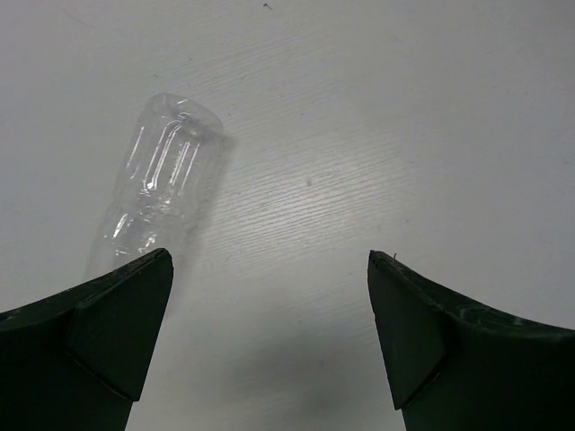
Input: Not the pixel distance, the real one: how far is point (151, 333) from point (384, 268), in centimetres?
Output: 8.7 centimetres
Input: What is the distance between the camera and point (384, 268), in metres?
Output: 0.123 metres
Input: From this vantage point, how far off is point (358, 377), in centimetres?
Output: 28.3 centimetres
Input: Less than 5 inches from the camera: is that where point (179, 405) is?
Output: No
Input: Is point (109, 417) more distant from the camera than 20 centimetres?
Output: No
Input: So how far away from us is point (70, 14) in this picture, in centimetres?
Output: 34.6 centimetres
